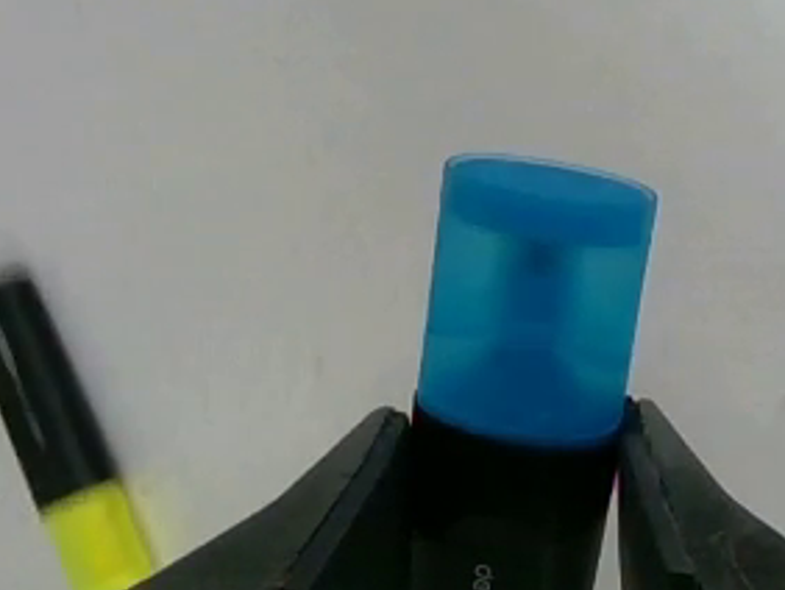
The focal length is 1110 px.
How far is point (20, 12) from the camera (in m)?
0.33
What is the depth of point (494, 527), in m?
0.13
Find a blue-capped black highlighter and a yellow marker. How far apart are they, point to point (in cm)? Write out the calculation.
Blue-capped black highlighter: at (541, 249), depth ≈ 12.3 cm
Yellow marker: at (54, 429), depth ≈ 32.6 cm
Gap across the image ≈ 15.5 cm
Depth gap = 32.6 - 12.3 = 20.3 cm
Straight-line distance = sqrt(gap across the image^2 + depth gap^2) = sqrt(15.5^2 + 20.3^2) = 25.5 cm
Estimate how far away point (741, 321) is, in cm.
29.0
